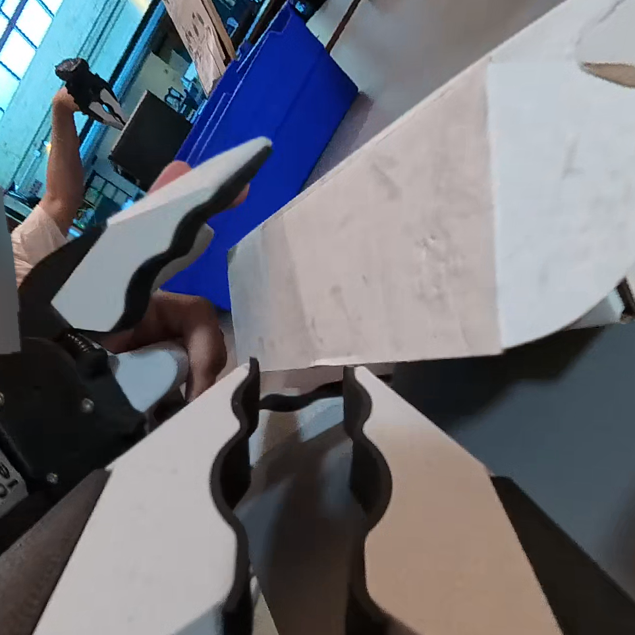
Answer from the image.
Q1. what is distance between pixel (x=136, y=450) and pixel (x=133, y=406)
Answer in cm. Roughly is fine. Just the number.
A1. 14

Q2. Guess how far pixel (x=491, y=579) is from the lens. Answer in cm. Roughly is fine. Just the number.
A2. 7

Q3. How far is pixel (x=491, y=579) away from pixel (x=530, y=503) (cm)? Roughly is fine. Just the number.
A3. 2

